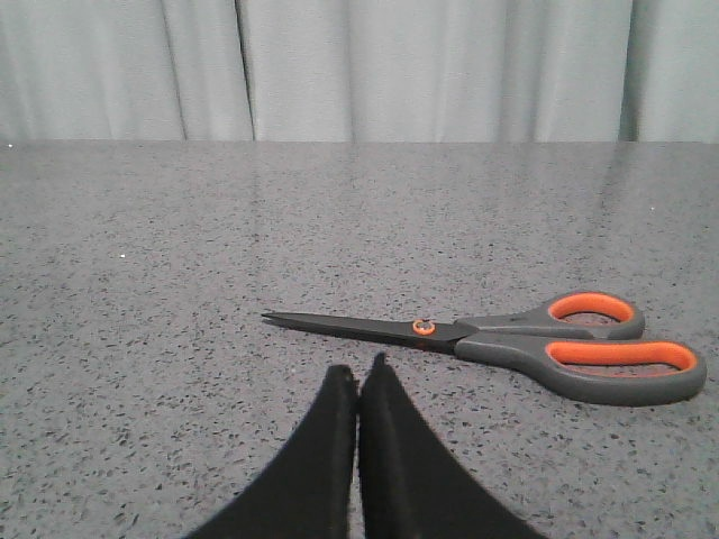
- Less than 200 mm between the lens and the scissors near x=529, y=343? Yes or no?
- No
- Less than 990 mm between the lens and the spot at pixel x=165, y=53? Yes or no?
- Yes
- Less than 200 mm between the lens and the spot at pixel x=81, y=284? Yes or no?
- No
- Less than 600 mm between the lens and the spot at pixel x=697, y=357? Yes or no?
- Yes
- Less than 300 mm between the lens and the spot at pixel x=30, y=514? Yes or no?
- Yes
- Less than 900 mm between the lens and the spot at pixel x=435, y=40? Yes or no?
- Yes
